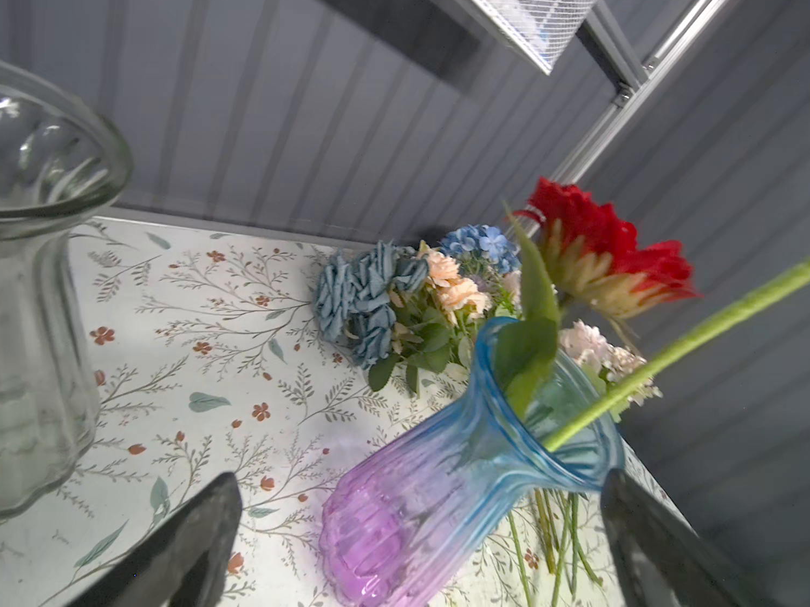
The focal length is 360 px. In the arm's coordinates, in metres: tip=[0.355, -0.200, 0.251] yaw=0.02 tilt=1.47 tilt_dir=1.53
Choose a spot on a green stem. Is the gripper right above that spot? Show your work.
Green stem: pixel (524, 578)
Where the gripper would land: below the picture
Error right in the picture ≈ 0.261 m
Error up in the picture ≈ 0.096 m
Picture right, in the arm's axes = (cos(yaw), sin(yaw)) = (cos(0.02), sin(0.02)) = (1.000, 0.020)
Picture up, in the arm's axes = (-sin(yaw), cos(yaw)) = (-0.020, 1.000)
Move = error right * picture right + error up * picture up = 0.261 * (1.000, 0.020) + 0.096 * (-0.020, 1.000) = (0.259, 0.101) m
Target = tip + move = (0.355, -0.200) + (0.259, 0.101) = (0.614, -0.099) m
Distance to move = sqrt(0.259^2 + 0.101^2) = 0.278 m
Lined up (within 0.02 m)? 0.278 >= 0.02, so no
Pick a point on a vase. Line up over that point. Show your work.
Vase: pixel (12, 162)
Where the gripper would land: below the picture
Error right in the picture ≈ -0.173 m
Error up in the picture ≈ 0.109 m
Picture right, in the arm's axes = (cos(yaw), sin(yaw)) = (cos(0.02), sin(0.02)) = (1.000, 0.020)
Picture up, in the arm's axes = (-sin(yaw), cos(yaw)) = (-0.020, 1.000)
Move = error right * picture right + error up * picture up = -0.173 * (1.000, 0.020) + 0.109 * (-0.020, 1.000) = (-0.175, 0.106) m
Target = tip + move = (0.355, -0.200) + (-0.175, 0.106) = (0.180, -0.094) m
Distance to move = sqrt((-0.175)^2 + 0.106^2) = 0.205 m
Already lined up (within 0.02 m)? 0.205 >= 0.02, so no
